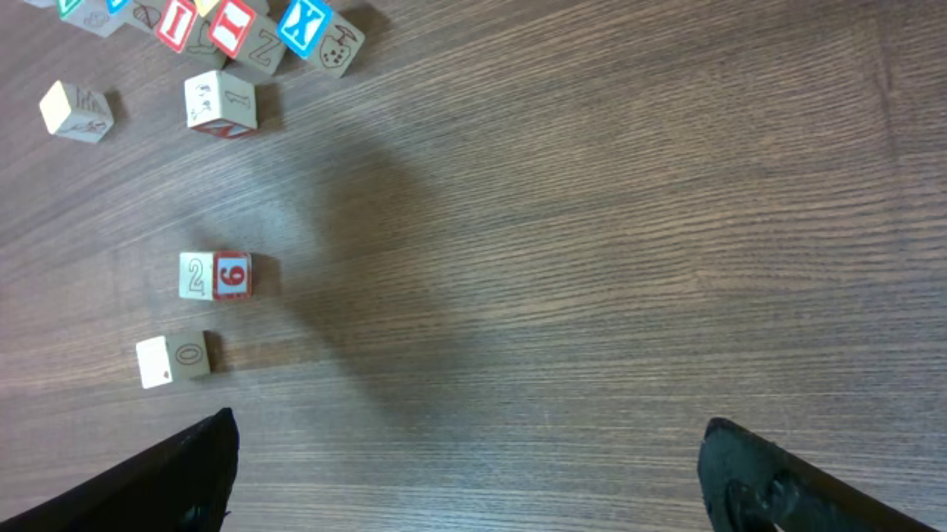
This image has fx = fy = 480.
Best lateral move for the gripper to clear the white animal cube at column 74, row 108: right.
The cream cube at column 218, row 93 sits, compared with the white animal cube at column 74, row 108, to the right in the photo.
